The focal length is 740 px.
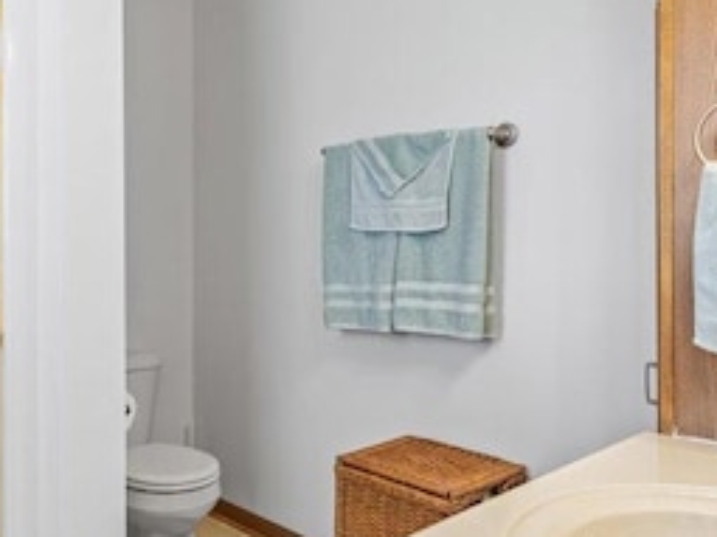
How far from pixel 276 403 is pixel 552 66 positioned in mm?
1550

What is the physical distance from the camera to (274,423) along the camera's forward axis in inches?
113

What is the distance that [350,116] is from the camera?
2577 mm

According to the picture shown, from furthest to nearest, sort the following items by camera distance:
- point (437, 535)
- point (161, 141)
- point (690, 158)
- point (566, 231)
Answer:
point (161, 141), point (566, 231), point (690, 158), point (437, 535)

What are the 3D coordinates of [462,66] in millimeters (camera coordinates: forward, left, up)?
(2293, -286, 613)

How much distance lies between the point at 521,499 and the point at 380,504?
3.20 ft

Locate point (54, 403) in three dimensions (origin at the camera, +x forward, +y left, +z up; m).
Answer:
(1.60, 0.70, -0.31)

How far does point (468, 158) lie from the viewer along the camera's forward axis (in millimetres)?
2234

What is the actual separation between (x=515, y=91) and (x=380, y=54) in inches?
20.0

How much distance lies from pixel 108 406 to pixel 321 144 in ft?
4.38

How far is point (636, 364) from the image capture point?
6.65ft

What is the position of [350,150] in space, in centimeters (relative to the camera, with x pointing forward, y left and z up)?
(249, 5, 40)

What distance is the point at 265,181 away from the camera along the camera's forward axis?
288 centimetres

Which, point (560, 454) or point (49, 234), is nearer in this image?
point (49, 234)

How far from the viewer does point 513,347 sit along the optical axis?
224 cm

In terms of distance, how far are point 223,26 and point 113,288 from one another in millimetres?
1691

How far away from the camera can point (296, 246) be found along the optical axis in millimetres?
2786

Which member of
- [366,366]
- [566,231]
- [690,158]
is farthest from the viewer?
[366,366]

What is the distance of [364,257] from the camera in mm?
2465

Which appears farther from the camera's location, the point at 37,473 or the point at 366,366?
the point at 366,366

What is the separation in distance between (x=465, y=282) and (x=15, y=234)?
127 centimetres

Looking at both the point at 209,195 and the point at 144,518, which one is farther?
the point at 209,195

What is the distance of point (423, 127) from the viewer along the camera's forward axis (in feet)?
7.85
